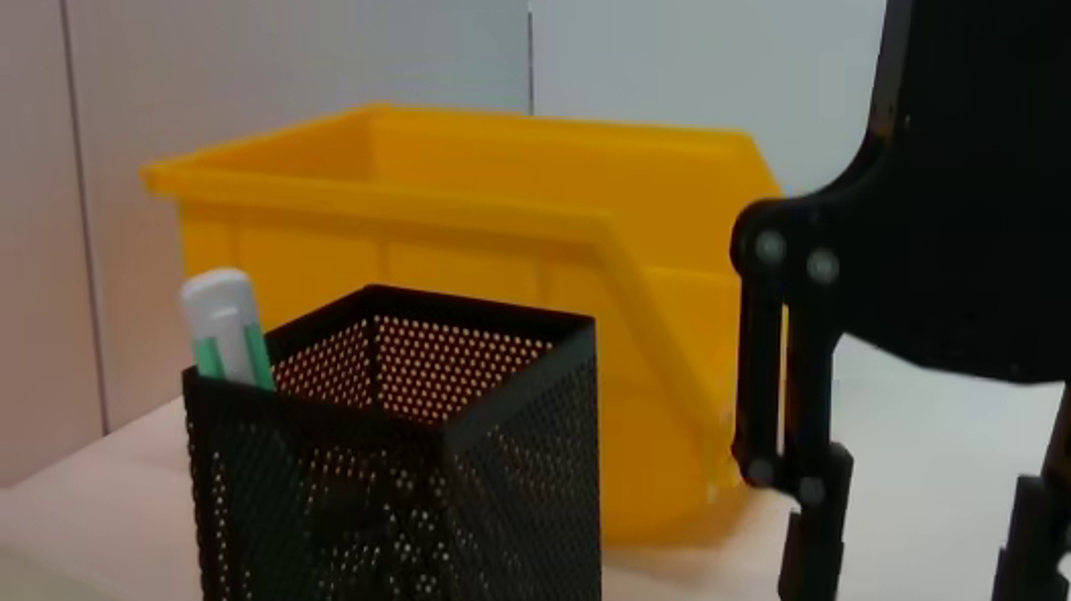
The physical length of the green glue comes to roughly 26 mm.
The photo places the pen holder at a depth of 262 mm.
